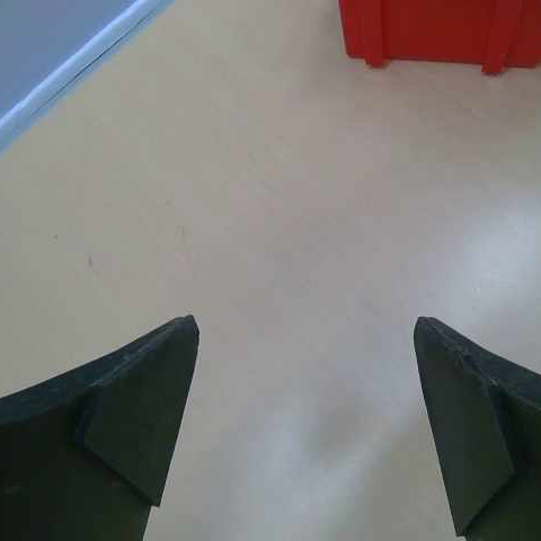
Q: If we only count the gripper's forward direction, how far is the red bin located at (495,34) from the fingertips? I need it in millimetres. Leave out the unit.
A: 234
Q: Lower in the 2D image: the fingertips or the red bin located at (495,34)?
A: the fingertips
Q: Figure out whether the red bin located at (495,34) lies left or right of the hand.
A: right
